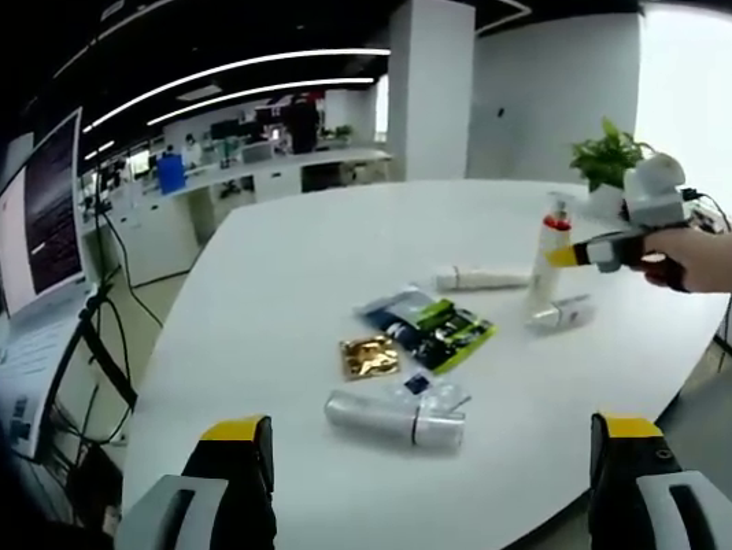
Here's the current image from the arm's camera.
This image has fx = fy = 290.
The distance between the lens and the potted plant located at (x=609, y=161) is 69.9 cm.
The camera sees the silver bottle located at (x=395, y=419) at a depth of 21.7 cm.
The straight-line distance between the point at (x=343, y=84) and the silver bottle located at (x=395, y=419) is 613.6 cm.
